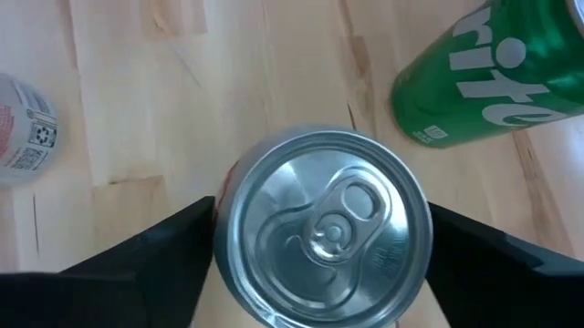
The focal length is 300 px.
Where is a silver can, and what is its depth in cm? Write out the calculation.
Pixel: (320, 228)
Edges: (217, 227), (431, 227)
Size in the image = 431 - 217 = 214 px
Physical size ≈ 5.9 cm
Depth = focal length × physical size / size in the image = 300 × 5.9 / 214 = 8.3 cm
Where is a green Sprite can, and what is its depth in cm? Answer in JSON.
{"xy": [493, 82], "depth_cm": 12.3}
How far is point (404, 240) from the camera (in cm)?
8.2
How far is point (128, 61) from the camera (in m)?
0.197
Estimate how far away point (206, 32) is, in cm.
20.5
